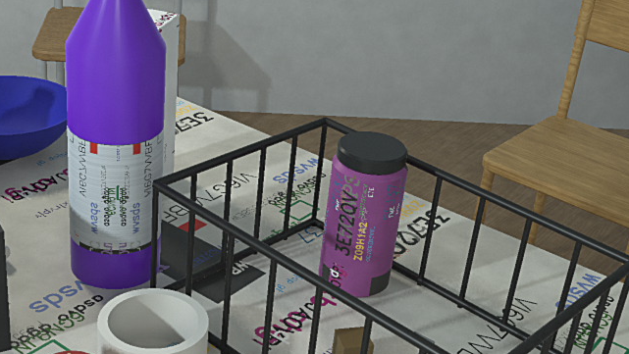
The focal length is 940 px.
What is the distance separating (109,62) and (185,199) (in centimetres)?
13.3

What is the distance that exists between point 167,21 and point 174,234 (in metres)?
0.228

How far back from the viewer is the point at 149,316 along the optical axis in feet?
2.710

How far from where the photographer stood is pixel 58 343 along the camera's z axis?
81.6cm

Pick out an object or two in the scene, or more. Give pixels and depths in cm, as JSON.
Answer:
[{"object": "bottle", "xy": [114, 130], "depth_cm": 81.8}, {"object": "bowl", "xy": [3, 115], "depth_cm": 117.5}]

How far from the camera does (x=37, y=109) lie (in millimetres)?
1180

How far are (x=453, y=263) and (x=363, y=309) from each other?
33.3cm

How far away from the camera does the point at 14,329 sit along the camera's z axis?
82.6cm

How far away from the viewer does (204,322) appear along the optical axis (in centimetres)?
78.8

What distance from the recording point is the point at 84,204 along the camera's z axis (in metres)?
0.858

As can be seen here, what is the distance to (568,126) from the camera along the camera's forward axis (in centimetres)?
254.8

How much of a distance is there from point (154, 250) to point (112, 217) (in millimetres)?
50

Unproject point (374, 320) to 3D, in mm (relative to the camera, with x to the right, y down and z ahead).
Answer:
(43, 104, 683)

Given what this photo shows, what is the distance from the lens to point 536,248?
3.437 ft

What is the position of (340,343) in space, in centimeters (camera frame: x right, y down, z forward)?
(2.3, 14.5, 81.9)
